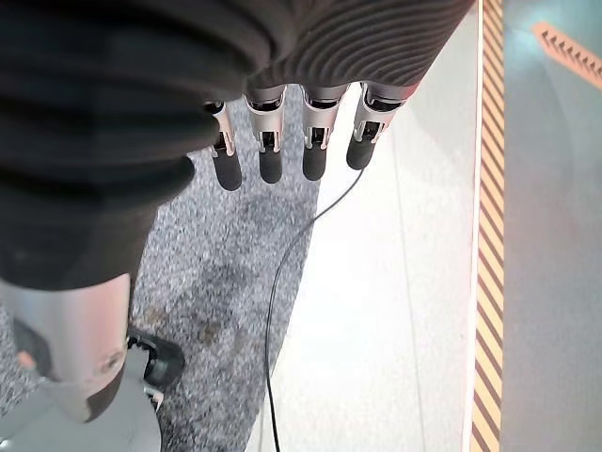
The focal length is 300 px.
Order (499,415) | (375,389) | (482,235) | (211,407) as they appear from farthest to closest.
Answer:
1. (482,235)
2. (499,415)
3. (375,389)
4. (211,407)

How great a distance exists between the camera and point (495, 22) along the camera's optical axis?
1023 mm

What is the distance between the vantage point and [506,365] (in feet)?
2.230

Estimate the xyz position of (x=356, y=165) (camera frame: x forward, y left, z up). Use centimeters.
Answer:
(18.0, -4.2, 4.6)

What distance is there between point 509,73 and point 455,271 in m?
0.738

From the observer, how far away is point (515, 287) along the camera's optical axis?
0.741 m

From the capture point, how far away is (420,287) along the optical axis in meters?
0.653

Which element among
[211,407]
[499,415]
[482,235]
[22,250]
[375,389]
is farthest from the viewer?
[482,235]

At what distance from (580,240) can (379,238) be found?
66.2cm

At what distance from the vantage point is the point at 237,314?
503mm

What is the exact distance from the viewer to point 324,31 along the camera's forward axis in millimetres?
75

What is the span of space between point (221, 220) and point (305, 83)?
0.444 m

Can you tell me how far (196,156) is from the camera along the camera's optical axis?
531 mm

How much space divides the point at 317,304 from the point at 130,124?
540 millimetres

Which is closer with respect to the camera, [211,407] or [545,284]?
[211,407]

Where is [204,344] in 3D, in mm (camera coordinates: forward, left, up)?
(474, 131, -162)

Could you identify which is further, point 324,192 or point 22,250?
point 324,192

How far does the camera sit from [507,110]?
0.905 meters

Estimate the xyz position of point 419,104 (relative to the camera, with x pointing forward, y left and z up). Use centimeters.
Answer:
(79.5, -34.8, 36.1)

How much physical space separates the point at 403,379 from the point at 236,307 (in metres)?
0.364

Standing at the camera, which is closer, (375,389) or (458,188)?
(375,389)

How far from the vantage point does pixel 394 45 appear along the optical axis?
0.083m

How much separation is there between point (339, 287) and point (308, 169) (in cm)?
43.2
